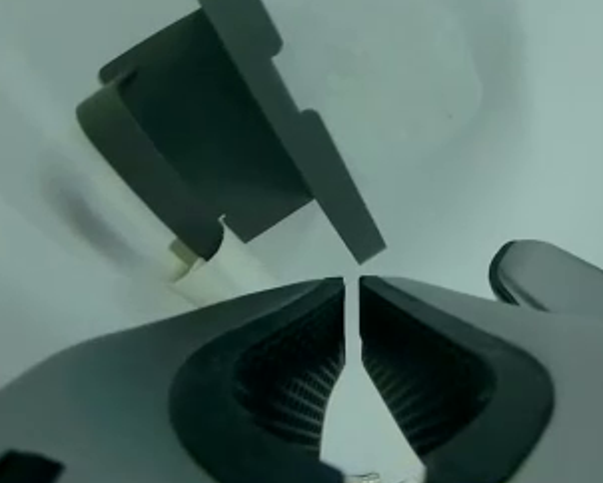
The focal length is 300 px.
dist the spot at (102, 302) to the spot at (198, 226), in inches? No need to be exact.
8

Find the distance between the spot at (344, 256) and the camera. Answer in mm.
323

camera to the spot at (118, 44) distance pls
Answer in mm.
147

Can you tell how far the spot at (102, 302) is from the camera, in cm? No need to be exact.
26

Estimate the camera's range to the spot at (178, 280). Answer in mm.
155

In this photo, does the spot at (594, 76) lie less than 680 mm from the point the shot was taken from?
Yep.

